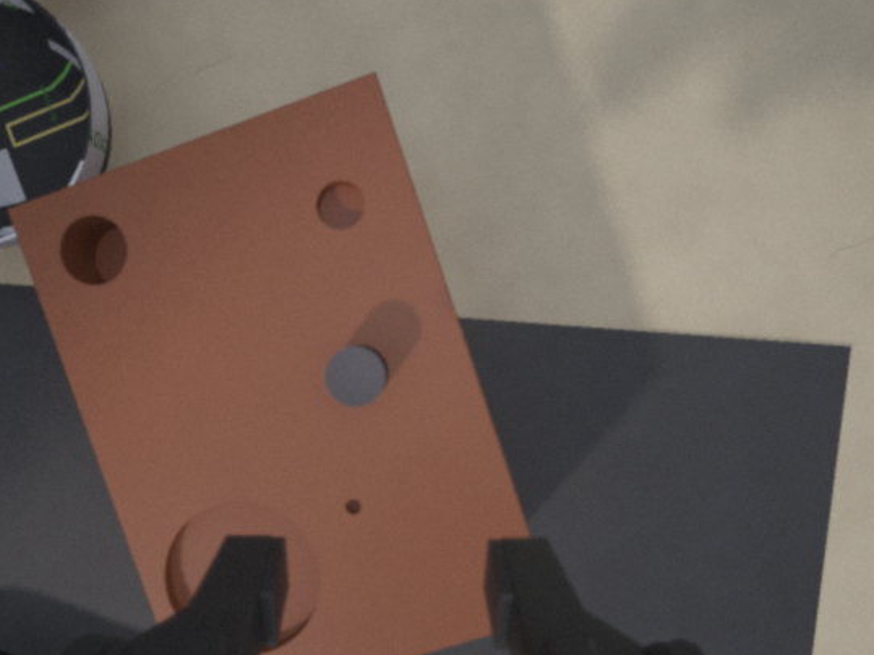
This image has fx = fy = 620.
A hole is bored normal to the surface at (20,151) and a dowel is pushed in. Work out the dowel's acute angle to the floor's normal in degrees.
0
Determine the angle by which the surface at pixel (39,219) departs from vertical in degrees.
90
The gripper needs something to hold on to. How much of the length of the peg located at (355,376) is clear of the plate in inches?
0.5
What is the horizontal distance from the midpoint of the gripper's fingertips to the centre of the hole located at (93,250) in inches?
4.1
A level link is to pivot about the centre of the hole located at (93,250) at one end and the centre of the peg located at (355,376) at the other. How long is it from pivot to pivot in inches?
3.1
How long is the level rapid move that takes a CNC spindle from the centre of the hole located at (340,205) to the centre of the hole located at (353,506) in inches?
3.1
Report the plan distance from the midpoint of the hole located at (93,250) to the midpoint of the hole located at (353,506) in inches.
3.9
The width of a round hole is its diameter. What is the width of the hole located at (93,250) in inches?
0.7
